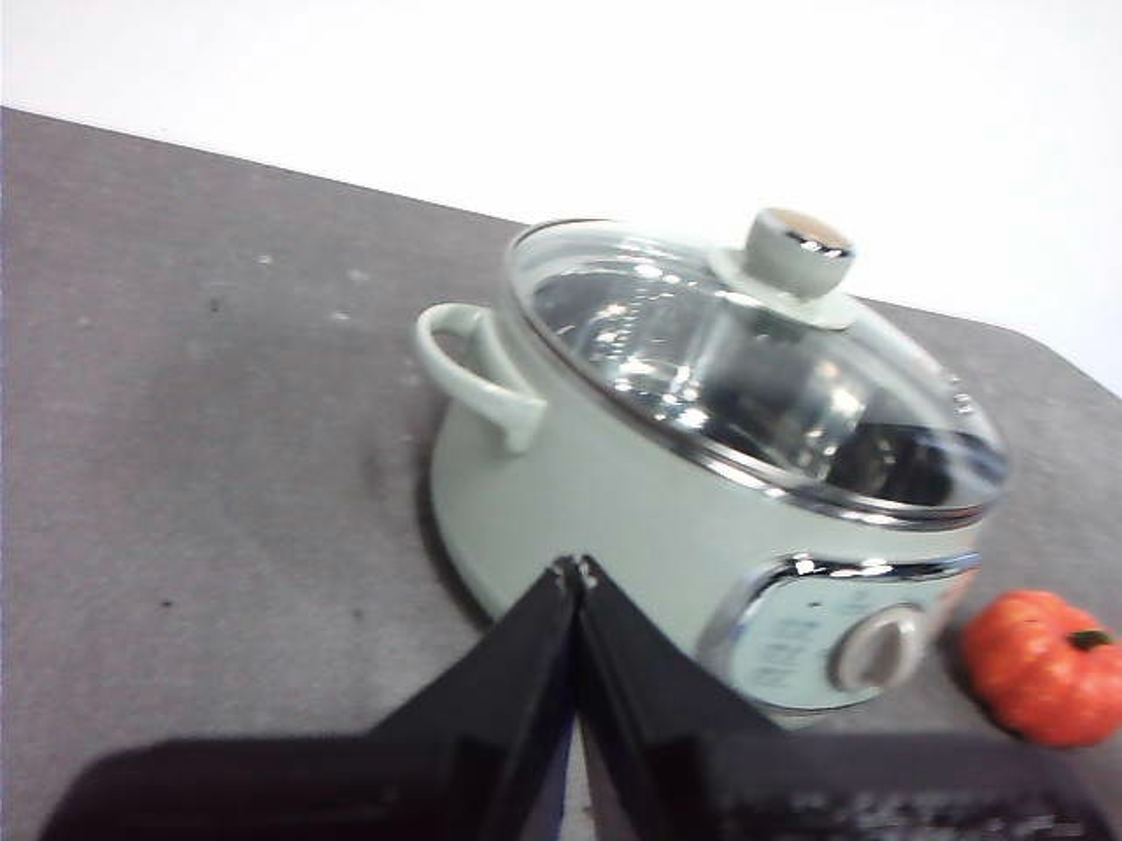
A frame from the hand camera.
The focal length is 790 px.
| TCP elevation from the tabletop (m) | 0.18 |
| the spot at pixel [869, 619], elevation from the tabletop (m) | 0.10 |
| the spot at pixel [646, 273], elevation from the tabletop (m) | 0.13 |
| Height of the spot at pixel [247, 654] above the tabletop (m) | 0.00 |
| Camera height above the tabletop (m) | 0.27 |
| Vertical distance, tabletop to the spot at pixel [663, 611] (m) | 0.08 |
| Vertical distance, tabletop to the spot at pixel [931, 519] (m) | 0.14 |
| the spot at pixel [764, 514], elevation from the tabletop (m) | 0.13 |
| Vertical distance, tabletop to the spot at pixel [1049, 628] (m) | 0.05 |
